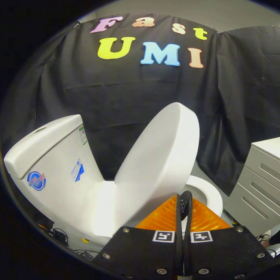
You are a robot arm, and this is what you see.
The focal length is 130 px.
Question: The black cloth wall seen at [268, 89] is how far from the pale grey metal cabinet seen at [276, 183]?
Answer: The distance is about 85.1 centimeters.

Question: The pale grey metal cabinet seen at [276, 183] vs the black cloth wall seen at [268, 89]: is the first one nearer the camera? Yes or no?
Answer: yes

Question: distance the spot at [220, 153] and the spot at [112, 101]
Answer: About 104.0 centimeters.

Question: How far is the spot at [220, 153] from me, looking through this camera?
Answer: 96.8 centimeters or so.

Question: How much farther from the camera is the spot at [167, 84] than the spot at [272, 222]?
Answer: Depth difference is 76.8 centimeters.

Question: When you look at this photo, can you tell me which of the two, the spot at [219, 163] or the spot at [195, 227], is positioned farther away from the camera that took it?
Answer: The spot at [219, 163] is the more distant one.

